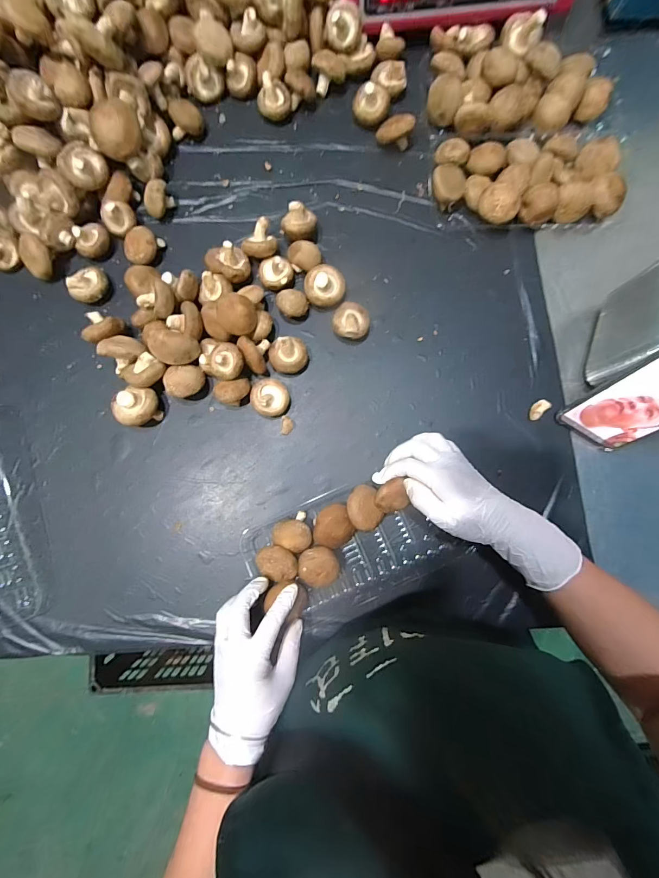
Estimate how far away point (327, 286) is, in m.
0.415
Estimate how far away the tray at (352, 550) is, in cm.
39.5
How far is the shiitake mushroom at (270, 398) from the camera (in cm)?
41.8
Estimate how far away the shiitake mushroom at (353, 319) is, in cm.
43.3
